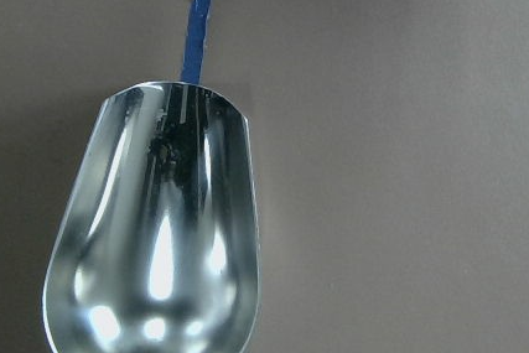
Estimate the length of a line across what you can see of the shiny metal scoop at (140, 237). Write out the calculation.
True span: about 9.5 cm
Edge pixels: (57, 237), (257, 237)
Apparent span = 257 - 57 = 200 px
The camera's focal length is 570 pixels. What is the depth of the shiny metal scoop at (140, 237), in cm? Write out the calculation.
Distance from the camera = focal length * true span / apparent span = 570 * 9.5 / 200 = 27.1 cm
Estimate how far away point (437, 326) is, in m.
0.311
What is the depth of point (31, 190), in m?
0.295
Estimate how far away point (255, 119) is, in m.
0.304
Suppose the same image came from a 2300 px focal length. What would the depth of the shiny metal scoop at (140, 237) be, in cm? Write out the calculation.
Distance from the camera = focal length * true span / apparent span = 2300 * 9.5 / 200 = 109.2 cm
